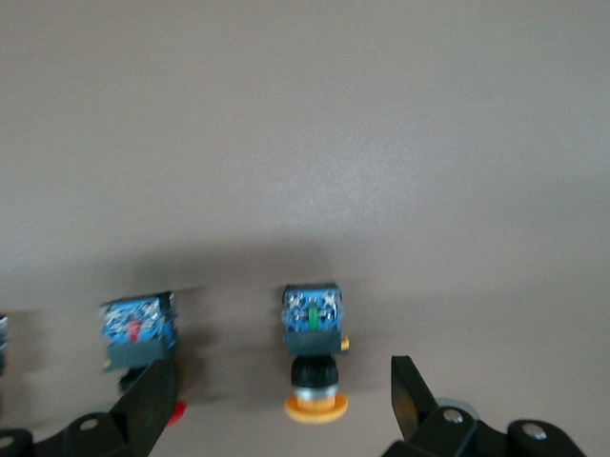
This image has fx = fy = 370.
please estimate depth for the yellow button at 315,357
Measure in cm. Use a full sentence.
The yellow button at 315,357 has a depth from the camera of 22.7 cm.
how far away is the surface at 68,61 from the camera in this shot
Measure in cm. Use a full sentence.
The surface at 68,61 has a depth from the camera of 23.3 cm.
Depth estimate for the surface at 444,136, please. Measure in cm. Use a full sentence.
The range from the camera to the surface at 444,136 is 24.5 cm.
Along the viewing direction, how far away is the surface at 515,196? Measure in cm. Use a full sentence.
From where the picture was taken, the surface at 515,196 is about 24.8 cm away.
